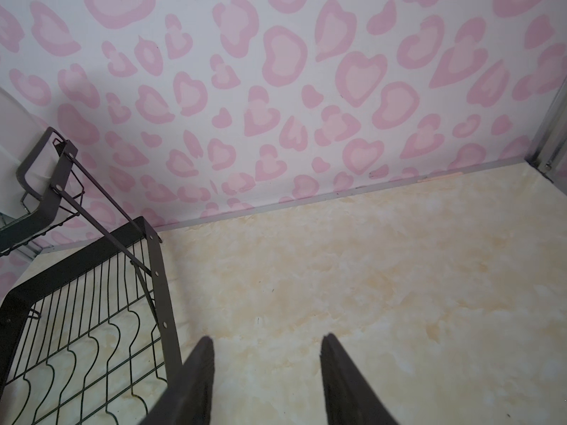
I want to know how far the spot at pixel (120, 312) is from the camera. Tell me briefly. Roughly 0.386 m.
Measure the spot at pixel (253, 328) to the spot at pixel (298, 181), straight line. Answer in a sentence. That's roughly 0.276 m.
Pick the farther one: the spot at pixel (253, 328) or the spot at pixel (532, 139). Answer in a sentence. The spot at pixel (532, 139) lies farther out.
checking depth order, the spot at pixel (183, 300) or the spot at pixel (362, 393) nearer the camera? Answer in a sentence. That would be the spot at pixel (362, 393).
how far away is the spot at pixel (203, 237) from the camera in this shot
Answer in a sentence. The camera is 0.489 m from the spot at pixel (203, 237).
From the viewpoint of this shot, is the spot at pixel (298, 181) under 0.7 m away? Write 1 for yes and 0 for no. 1
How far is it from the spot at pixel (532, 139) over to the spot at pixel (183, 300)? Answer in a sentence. They're about 0.657 m apart.
